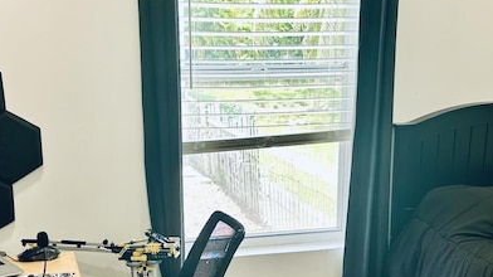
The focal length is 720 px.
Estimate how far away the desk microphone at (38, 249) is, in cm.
274.8
